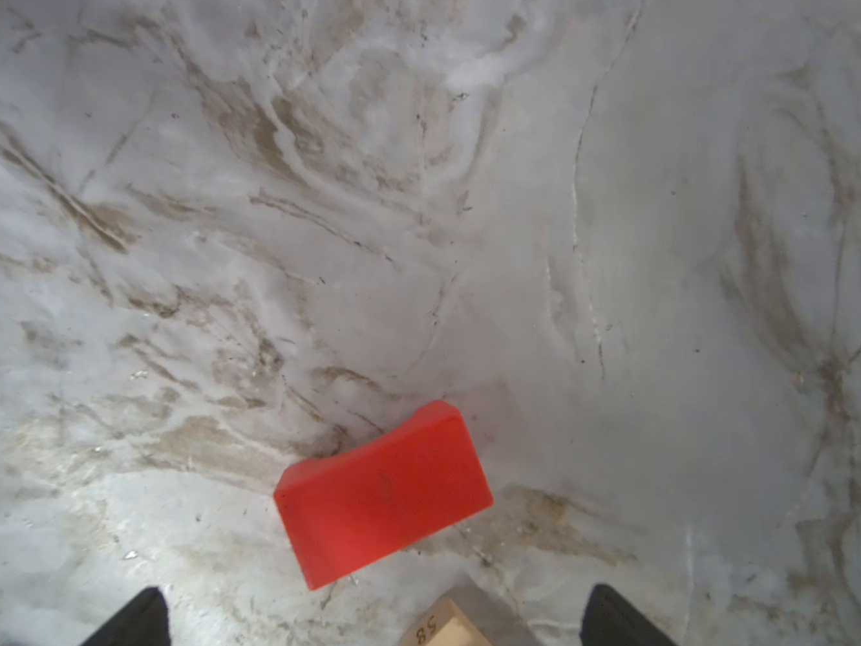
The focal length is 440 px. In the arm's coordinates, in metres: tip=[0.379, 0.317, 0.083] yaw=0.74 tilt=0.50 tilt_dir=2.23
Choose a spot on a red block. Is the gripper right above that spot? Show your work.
Red block: at (384, 495)
Going straight down, the gripper lands at: (367, 546)
Gap right in the image ≈ 0.005 m
Gap up in the image ≈ 0.014 m
Image right, in the arm's axes = (cos(yaw), sin(yaw)) = (cos(0.74), sin(0.74)) = (0.738, 0.674)
Image up, in the arm's axes = (-sin(yaw), cos(yaw)) = (-0.674, 0.738)
Move = gap right × image right + gap up × image up = 0.005 × (0.738, 0.674) + 0.014 × (-0.674, 0.738) = (-0.006, 0.014) m
Goal = tip + move = (0.379, 0.317) + (-0.006, 0.014) = (0.373, 0.331) m
Distance to move = √((-0.006)² + 0.014²) = 0.015 m
Lined up (within 0.02 m)? 0.015 < 0.02, so yes
